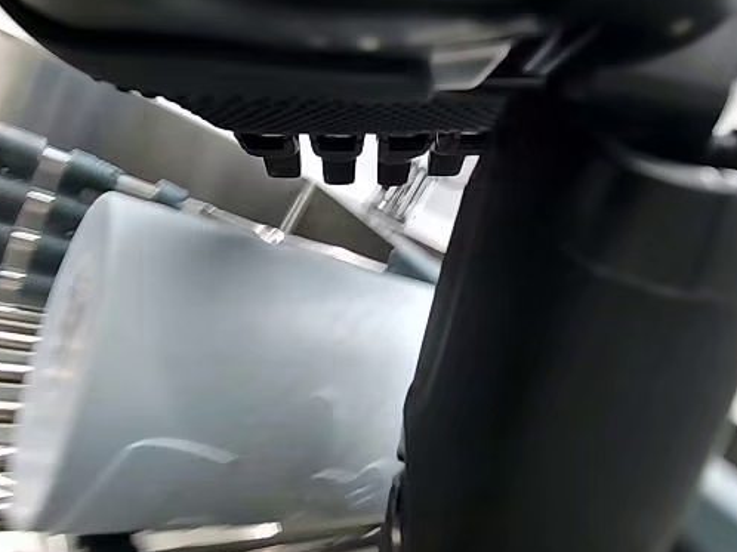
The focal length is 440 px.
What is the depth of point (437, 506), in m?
0.070
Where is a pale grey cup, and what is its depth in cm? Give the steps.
Pixel: (216, 376)
Edges: (183, 527), (259, 241)
Size in pixels = √((259 - 183)² + (527 - 241)²) = 296 px
Physical size ≈ 8.0 cm
Depth = focal length × physical size / size in pixels = 440 × 8.0 / 296 = 11.9 cm
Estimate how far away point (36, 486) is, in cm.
10.8
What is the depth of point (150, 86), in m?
0.063
